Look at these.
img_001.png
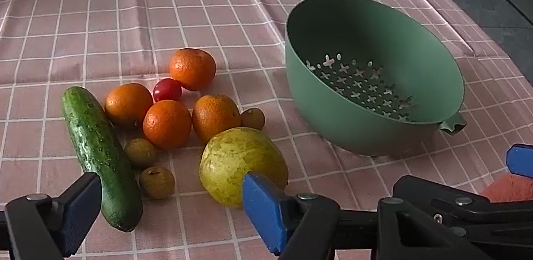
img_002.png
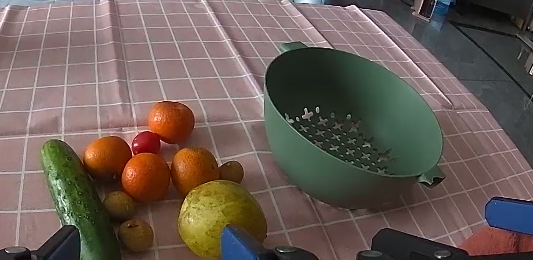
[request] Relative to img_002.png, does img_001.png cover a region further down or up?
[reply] down
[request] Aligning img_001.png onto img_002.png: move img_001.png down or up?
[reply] down
